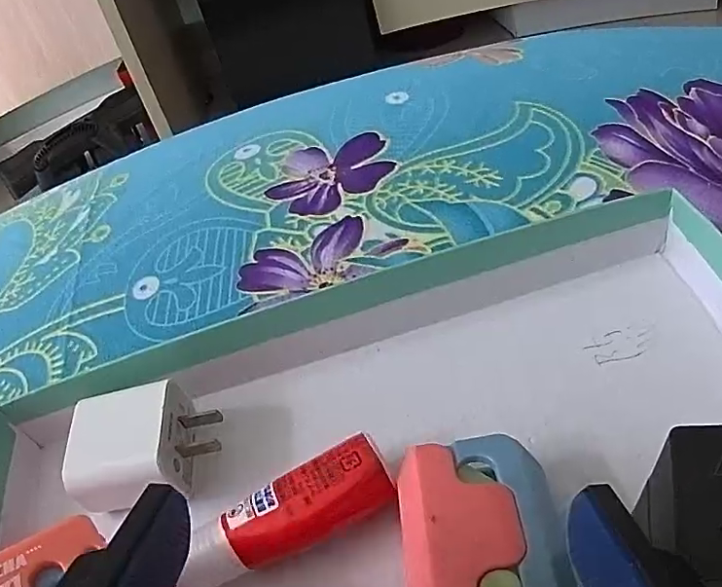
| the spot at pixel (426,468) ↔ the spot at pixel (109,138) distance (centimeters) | 105.8 |
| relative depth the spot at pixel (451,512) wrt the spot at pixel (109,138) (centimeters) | -88.5 |
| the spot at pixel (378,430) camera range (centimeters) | 19.7 |
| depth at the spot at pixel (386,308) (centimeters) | 21.6 |
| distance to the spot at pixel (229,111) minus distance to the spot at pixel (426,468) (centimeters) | 114.9 |
